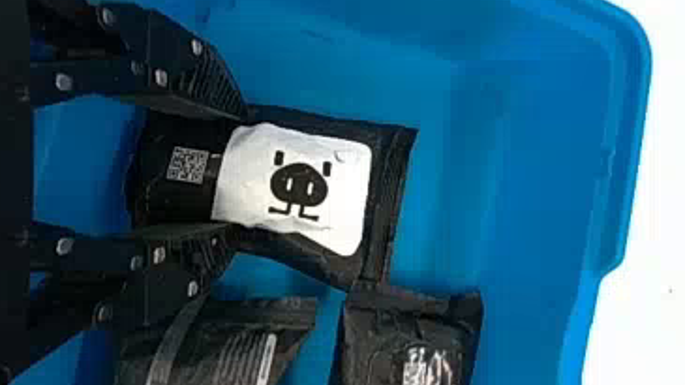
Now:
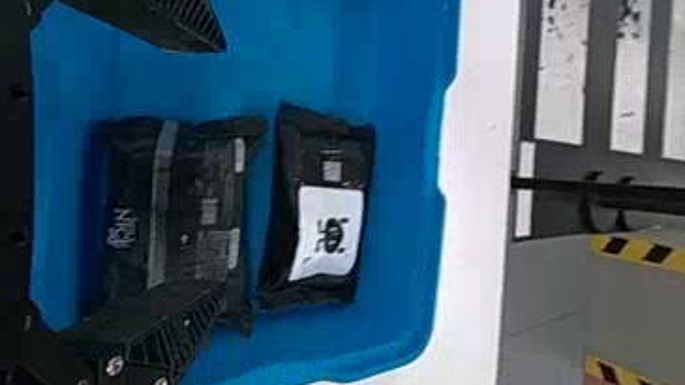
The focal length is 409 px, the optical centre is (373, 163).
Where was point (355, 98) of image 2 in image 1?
[466, 257]
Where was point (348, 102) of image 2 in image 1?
[455, 262]
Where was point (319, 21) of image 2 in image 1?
[428, 153]
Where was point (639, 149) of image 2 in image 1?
out of view
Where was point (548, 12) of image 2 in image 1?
out of view
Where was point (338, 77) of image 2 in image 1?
[445, 228]
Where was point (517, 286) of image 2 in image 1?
out of view
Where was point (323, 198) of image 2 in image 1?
out of view
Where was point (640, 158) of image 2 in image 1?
out of view
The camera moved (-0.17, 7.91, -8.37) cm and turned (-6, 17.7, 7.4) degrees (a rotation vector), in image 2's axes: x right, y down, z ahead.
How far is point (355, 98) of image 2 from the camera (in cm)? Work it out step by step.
Match in image 1: (466, 257)
Lens distortion: small
Without the rotation = (466, 257) rotated by (6, -17.7, -7.4) degrees = (346, 207)
Parallax in y = 207 - 98 = 109 px
Pixels from centre = 207 - 163 = 44 px
Depth = (focal length × move down - pixels from centre × move ahead) / parallax = (409 × 7.91 - 44 × (-8.37)) / 109 = (3235.19 - (-368.28)) / 109 = 3603.47 / 109 = 33.1 cm
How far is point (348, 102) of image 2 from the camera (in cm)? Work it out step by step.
Match in image 1: (455, 262)
Lens distortion: small
Without the rotation = (455, 262) rotated by (6, -17.7, -7.4) degrees = (336, 213)
Parallax in y = 213 - 102 = 111 px
Pixels from centre = 213 - 163 = 50 px
Depth = (focal length × move down - pixels from centre × move ahead) / parallax = (409 × 7.91 - 50 × (-8.37)) / 111 = (3235.19 - (-418.5)) / 111 = 3653.69 / 111 = 32.9 cm
